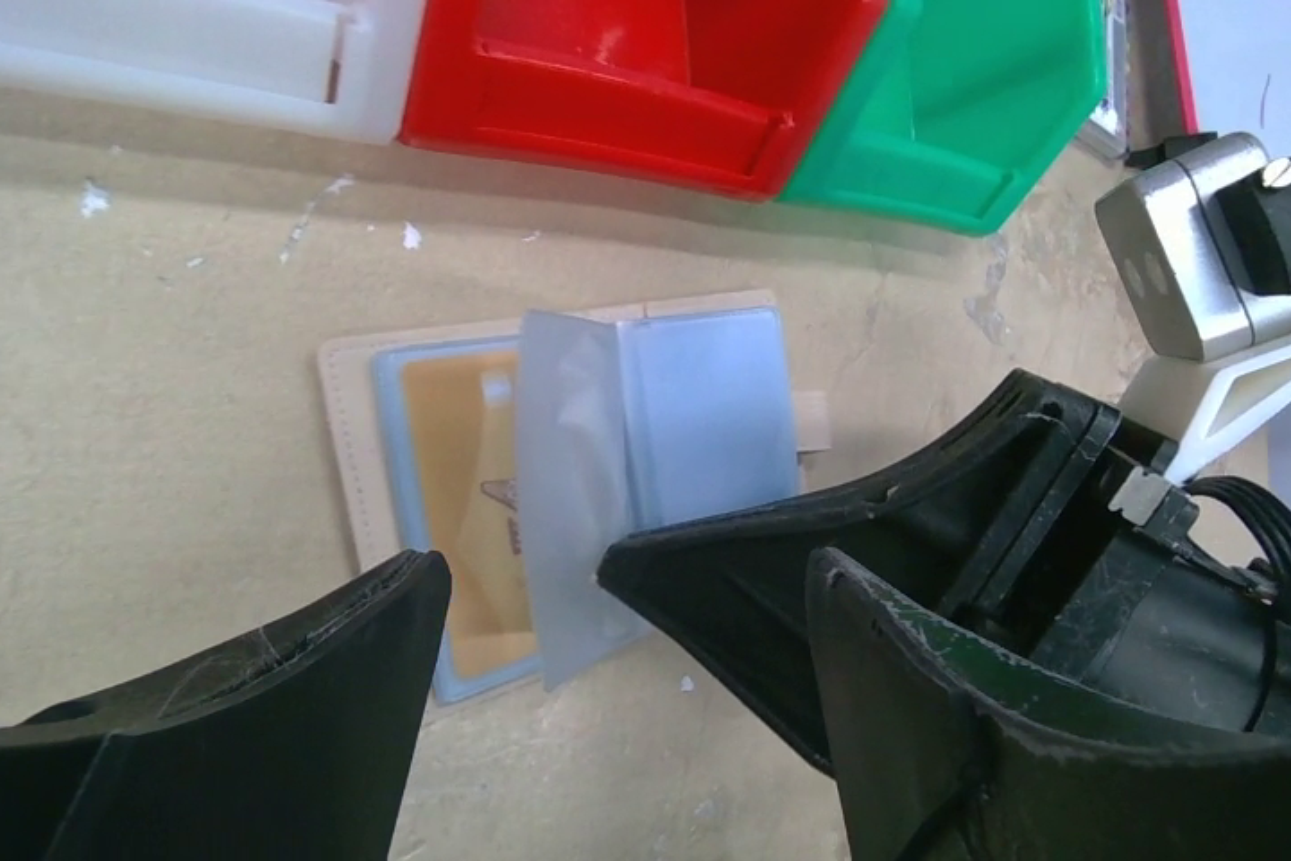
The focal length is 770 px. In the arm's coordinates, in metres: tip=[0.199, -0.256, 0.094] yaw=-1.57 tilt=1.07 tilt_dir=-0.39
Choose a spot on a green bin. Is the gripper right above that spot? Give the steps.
Green bin: pixel (976, 85)
Going straight down, the gripper lands at: (465, 553)
Offset right in the image: about 0.190 m
Offset up in the image: about 0.184 m
Image right, in the arm's axes = (cos(yaw), sin(yaw)) = (cos(-1.57), sin(-1.57)) = (0.001, -1.000)
Image up, in the arm's axes = (-sin(yaw), cos(yaw)) = (1.000, 0.001)
Move = offset right * image right + offset up * image up = 0.190 * (0.001, -1.000) + 0.184 * (1.000, 0.001) = (0.184, -0.190) m
Goal = tip + move = (0.199, -0.256) + (0.184, -0.190) = (0.383, -0.446) m
Distance to move = sqrt(0.184^2 + (-0.190)^2) = 0.264 m
Lined up (within 0.02 m)? 0.264 >= 0.02, so no
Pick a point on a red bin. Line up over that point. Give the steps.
Red bin: pixel (669, 90)
Going straight down, the gripper lands at: (465, 553)
Offset right in the image: about 0.033 m
Offset up in the image: about 0.123 m
Image right, in the arm's axes = (cos(yaw), sin(yaw)) = (cos(-1.57), sin(-1.57)) = (0.001, -1.000)
Image up, in the arm's axes = (-sin(yaw), cos(yaw)) = (1.000, 0.001)
Move = offset right * image right + offset up * image up = 0.033 * (0.001, -1.000) + 0.123 * (1.000, 0.001) = (0.123, -0.033) m
Goal = tip + move = (0.199, -0.256) + (0.123, -0.033) = (0.322, -0.289) m
Distance to move = sqrt(0.123^2 + (-0.033)^2) = 0.127 m
Already lined up (within 0.02 m)? 0.127 >= 0.02, so no
